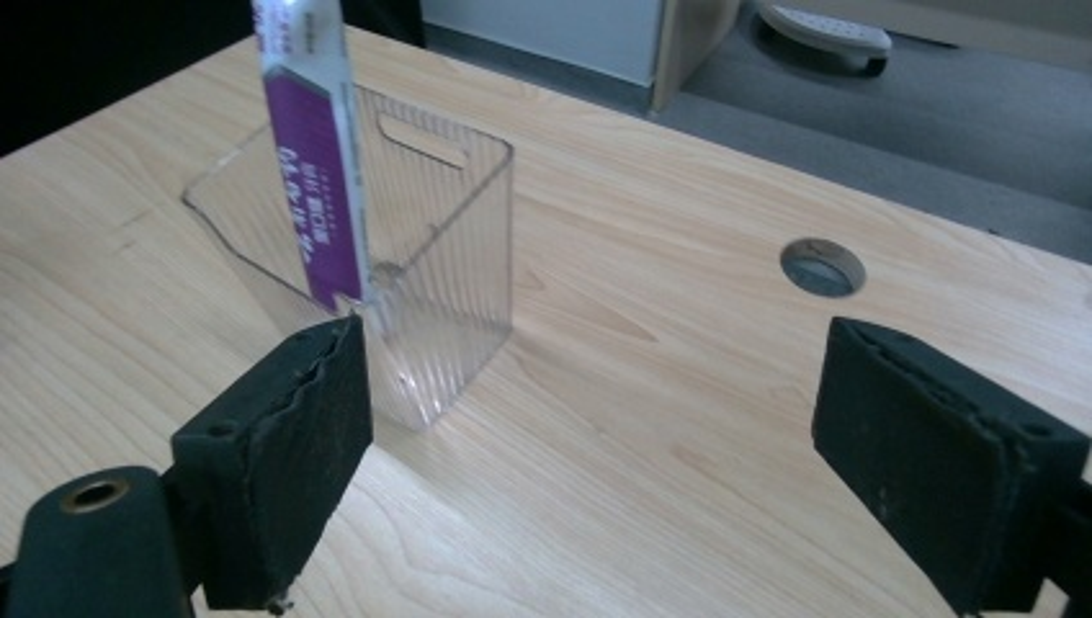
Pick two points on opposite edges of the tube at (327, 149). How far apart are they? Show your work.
True span ≈ 3.3 cm
Edge pixels: (280, 156), (357, 145)
Span in pixels = √((357 − 280)² + (156 − 145)²) = 78 px
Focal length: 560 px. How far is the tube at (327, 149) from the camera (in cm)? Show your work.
Distance = focal length × true span ÷ span in pixels = 560 × 3.3 ÷ 78 = 23.7 cm
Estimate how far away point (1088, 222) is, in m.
1.20
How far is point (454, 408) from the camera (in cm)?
28.0
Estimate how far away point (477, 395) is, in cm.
28.5
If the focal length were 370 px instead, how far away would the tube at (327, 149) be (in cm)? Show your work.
Distance = focal length × true span ÷ span in pixels = 370 × 3.3 ÷ 78 = 15.7 cm
